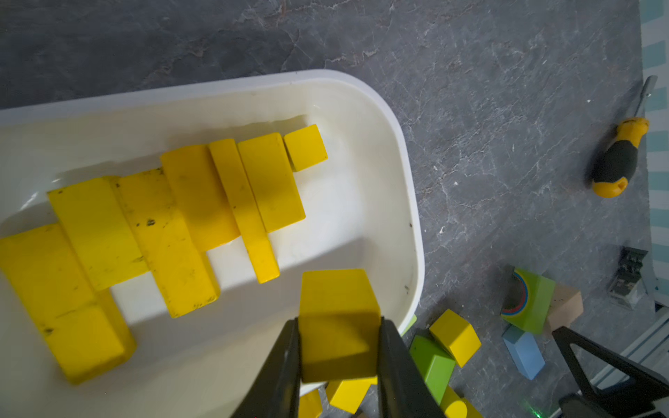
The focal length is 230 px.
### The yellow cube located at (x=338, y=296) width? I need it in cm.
About 3.0 cm across.

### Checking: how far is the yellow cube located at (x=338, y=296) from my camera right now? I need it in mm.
94 mm.

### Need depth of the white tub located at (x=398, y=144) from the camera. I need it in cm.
Close to 14.2 cm.

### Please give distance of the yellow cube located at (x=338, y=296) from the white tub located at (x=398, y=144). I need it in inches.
About 3.6 in apart.

